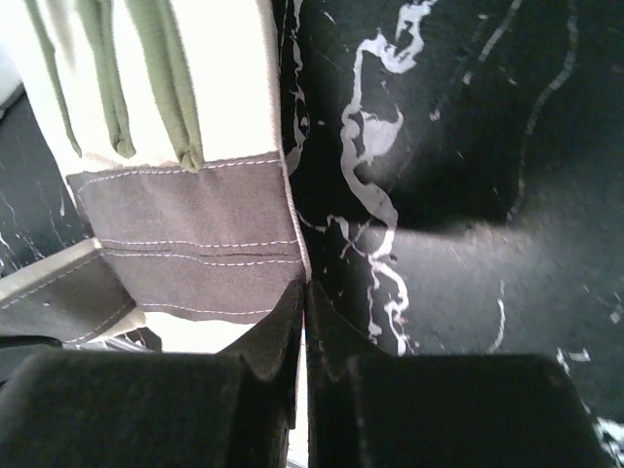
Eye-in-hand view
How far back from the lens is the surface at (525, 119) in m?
0.120
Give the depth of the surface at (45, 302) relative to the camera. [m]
0.180
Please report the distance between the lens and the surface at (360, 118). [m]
0.143
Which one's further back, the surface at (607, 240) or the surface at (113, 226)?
surface at (113, 226)
